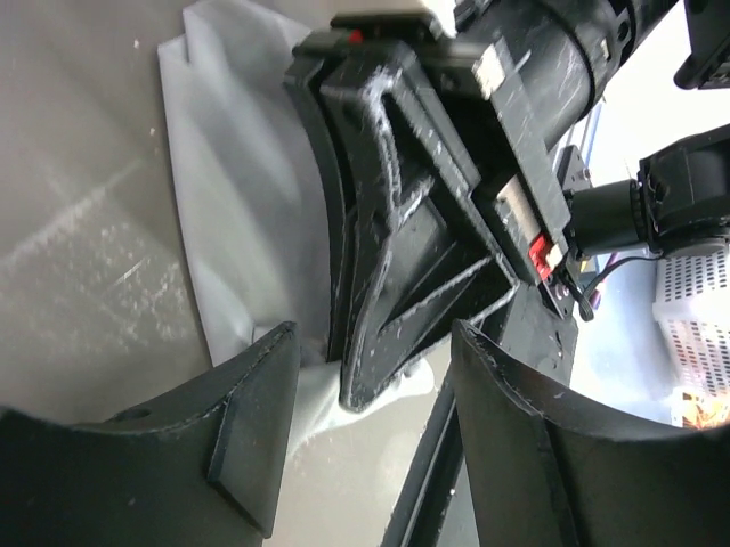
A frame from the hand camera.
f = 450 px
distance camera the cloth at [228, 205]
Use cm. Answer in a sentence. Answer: Measured from the camera, the cloth at [228, 205] is 16.4 cm away.
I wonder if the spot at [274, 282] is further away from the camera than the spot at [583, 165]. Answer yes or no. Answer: no
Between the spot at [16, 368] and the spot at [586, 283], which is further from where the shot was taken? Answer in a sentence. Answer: From the camera's viewpoint, the farther of the spot at [586, 283] and the spot at [16, 368] is the spot at [586, 283].
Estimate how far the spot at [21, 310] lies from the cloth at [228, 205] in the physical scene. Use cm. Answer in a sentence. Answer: The cloth at [228, 205] and the spot at [21, 310] are 7.2 cm apart.
